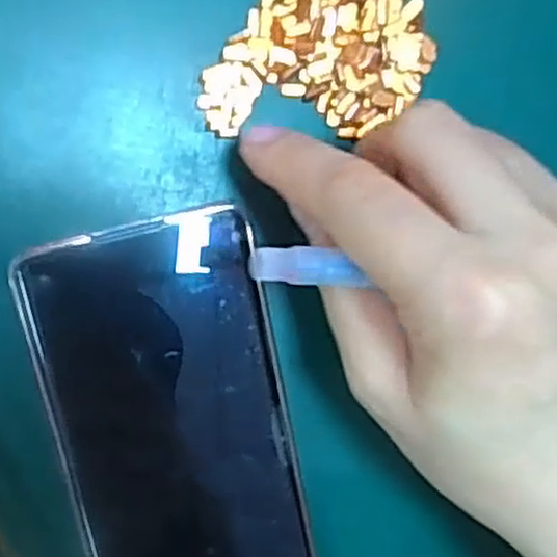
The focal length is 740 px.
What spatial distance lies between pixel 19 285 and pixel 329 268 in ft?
0.293

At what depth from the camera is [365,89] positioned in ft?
0.808

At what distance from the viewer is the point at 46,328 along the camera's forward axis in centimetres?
21.6

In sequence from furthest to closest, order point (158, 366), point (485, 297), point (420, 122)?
point (158, 366) → point (420, 122) → point (485, 297)

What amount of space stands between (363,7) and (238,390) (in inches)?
4.70

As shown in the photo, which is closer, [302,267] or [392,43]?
[302,267]

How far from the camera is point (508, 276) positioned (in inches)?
7.11

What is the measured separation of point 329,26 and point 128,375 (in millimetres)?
120

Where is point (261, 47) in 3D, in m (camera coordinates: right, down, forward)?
(-0.007, -0.067, 0.237)

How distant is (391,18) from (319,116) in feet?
0.112

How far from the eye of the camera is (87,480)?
0.734 feet

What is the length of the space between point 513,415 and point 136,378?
10.7 cm

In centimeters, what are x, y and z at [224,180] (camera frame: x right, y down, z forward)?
(-1.8, -3.0, 24.2)

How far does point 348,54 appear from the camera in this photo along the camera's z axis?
0.801 ft

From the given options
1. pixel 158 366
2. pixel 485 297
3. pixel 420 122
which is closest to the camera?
pixel 485 297

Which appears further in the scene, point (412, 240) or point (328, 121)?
point (328, 121)

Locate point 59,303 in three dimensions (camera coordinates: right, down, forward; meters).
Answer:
(-0.065, 0.007, 0.217)

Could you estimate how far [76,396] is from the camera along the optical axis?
0.220 m

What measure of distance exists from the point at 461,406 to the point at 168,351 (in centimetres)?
8.7

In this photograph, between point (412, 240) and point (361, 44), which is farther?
point (361, 44)

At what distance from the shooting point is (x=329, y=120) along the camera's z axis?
0.246 m

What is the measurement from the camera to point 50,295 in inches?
8.47

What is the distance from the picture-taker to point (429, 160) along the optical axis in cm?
20.2
